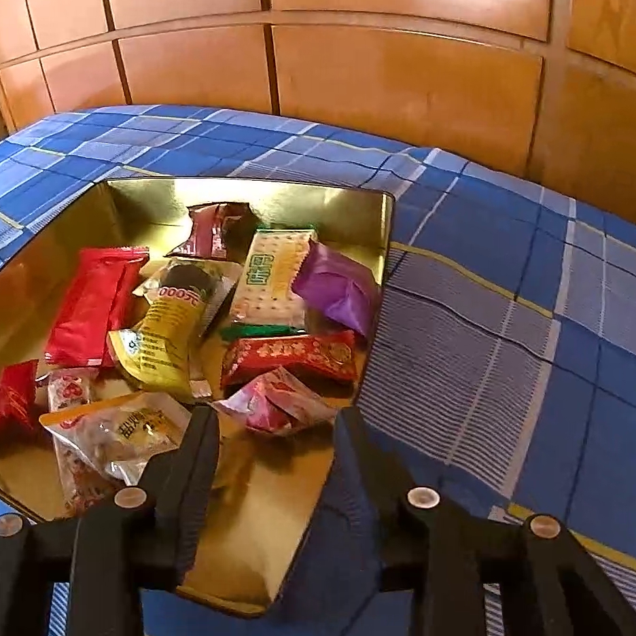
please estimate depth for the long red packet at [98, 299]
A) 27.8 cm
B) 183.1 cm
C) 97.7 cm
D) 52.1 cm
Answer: A) 27.8 cm
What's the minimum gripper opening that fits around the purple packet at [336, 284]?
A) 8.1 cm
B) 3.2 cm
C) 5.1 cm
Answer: C) 5.1 cm
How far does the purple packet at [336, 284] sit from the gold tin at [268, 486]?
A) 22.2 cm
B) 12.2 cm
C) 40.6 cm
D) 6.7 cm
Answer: B) 12.2 cm
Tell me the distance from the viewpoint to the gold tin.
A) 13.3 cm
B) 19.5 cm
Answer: B) 19.5 cm
